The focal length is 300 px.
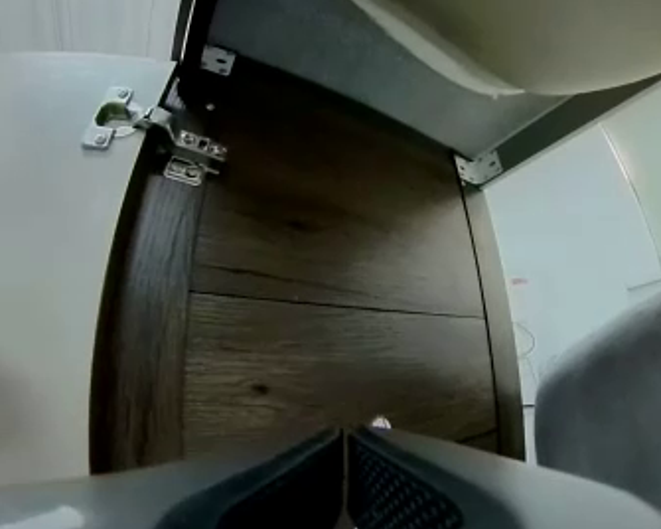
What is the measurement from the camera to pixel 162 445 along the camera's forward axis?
0.15m

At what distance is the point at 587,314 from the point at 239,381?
2.92 meters

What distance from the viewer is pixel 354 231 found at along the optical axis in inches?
10.98

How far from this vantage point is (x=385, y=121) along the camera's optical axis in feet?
1.22

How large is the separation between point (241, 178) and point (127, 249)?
107 mm

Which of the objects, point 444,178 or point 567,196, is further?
point 567,196

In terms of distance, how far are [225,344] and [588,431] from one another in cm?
29.9

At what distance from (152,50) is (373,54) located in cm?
282.7

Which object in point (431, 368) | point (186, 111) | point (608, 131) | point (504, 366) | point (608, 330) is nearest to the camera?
point (608, 330)

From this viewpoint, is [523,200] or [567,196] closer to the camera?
[567,196]

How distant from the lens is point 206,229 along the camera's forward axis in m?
0.21

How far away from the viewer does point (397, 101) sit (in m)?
0.36

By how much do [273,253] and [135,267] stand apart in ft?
0.33

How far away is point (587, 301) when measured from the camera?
2041 millimetres

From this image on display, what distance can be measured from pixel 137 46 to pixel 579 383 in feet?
10.60

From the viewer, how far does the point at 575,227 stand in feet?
7.31

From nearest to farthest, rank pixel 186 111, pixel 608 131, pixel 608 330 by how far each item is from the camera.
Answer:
pixel 608 330 → pixel 186 111 → pixel 608 131

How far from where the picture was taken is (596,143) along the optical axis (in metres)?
2.08

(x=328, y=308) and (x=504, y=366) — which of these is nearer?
(x=328, y=308)

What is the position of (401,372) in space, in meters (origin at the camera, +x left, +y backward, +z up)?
(-0.063, -0.251, -0.096)

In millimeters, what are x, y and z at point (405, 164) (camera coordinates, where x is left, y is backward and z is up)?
(-92, -355, 125)

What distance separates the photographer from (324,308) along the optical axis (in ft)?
0.78

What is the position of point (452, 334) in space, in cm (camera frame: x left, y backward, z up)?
(-13.0, -29.6, -7.4)
